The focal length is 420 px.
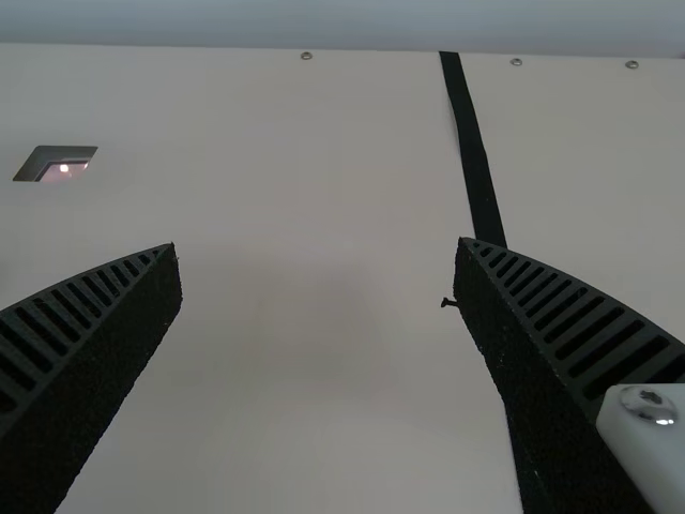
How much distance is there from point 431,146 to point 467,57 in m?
0.187

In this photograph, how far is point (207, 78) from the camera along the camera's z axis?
497mm

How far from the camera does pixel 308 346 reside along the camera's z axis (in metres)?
0.295

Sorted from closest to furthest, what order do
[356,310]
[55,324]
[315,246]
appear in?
[55,324] < [356,310] < [315,246]

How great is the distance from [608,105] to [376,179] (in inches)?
11.69

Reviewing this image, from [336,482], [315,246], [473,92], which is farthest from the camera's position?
[473,92]

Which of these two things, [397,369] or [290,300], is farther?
[290,300]

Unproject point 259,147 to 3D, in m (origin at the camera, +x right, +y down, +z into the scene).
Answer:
(-0.084, -0.110, 0.423)

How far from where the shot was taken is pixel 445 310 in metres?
0.312

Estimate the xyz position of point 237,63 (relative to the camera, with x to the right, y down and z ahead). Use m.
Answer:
(-0.132, -0.239, 0.518)

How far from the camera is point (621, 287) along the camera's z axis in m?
0.325

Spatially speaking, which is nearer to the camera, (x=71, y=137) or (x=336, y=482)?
(x=336, y=482)

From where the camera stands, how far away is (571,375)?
72 millimetres

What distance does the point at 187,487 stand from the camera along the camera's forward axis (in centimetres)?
24.1

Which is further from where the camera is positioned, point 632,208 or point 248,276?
point 632,208

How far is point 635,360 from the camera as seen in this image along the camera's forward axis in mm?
71

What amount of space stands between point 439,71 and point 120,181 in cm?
38.0

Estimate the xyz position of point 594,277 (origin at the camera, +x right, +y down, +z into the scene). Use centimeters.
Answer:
(19.9, 1.7, 33.0)

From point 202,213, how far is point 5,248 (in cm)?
16.2

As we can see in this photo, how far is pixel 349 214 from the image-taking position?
0.369m

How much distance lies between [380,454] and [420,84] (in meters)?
0.407

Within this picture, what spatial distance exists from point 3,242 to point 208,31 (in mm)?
377

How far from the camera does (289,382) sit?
27.9 cm
